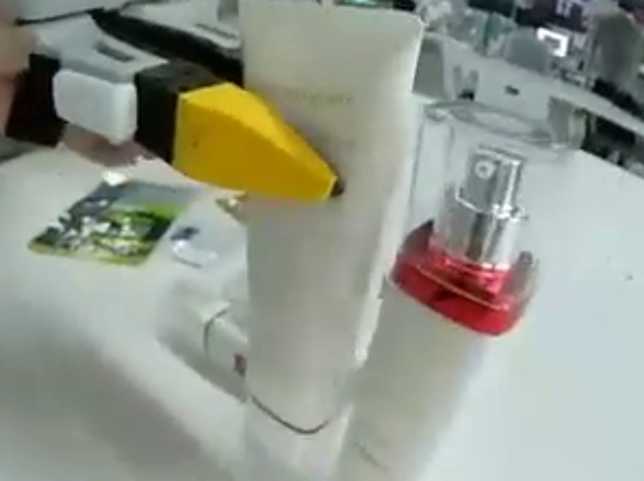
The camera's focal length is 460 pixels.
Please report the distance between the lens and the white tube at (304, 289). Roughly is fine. About 0.15 metres from the camera.
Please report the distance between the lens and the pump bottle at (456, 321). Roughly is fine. About 0.11 metres from the camera.
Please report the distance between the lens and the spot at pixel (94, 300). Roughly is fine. About 0.29 metres from the camera.
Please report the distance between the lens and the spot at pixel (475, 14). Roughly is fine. About 5.02 metres from the camera.
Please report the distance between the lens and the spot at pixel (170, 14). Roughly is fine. About 0.18 metres from the camera.
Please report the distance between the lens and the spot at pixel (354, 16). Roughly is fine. About 0.12 metres from the camera.
